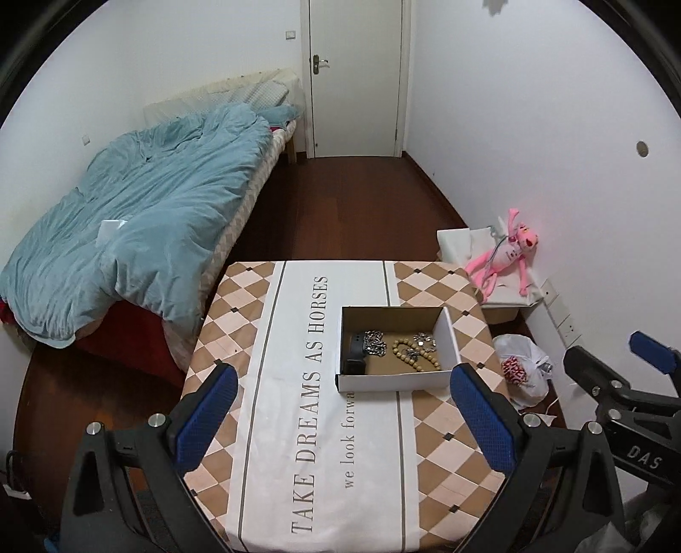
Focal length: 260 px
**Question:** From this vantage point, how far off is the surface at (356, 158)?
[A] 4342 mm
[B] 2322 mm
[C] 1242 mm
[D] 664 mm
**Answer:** B

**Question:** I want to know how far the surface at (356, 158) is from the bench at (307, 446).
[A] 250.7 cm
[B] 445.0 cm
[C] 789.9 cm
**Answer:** A

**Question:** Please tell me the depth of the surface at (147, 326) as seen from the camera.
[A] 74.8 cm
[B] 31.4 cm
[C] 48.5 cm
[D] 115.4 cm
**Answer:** C

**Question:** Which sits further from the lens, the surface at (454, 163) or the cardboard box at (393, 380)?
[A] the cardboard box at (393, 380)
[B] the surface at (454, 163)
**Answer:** B

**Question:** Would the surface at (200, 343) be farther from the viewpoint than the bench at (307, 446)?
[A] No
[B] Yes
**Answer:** B

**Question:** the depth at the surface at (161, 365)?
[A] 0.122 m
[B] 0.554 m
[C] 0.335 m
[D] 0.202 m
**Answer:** B

